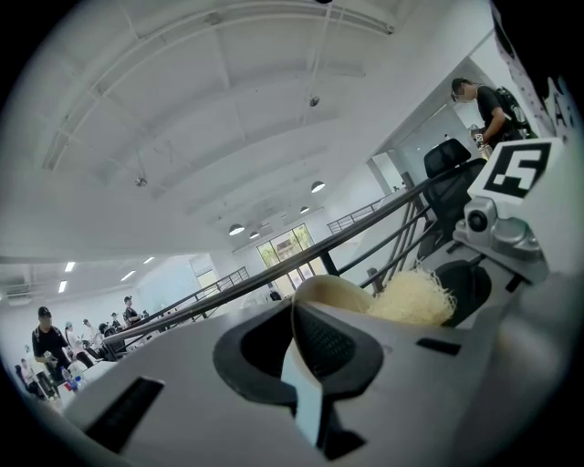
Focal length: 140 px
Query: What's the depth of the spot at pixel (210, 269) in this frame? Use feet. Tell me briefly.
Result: The camera is separated from the spot at pixel (210, 269) by 17.3 ft.
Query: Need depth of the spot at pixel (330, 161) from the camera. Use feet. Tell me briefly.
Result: The distance from the camera to the spot at pixel (330, 161) is 18.0 ft.
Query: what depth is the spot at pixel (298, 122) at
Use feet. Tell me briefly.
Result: The range from the camera to the spot at pixel (298, 122) is 10.2 ft.
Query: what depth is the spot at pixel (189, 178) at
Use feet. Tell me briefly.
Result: The z-distance from the camera to the spot at pixel (189, 178) is 10.0 ft.
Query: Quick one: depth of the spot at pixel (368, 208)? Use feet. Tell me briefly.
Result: In camera coordinates, the spot at pixel (368, 208) has a depth of 16.1 ft.
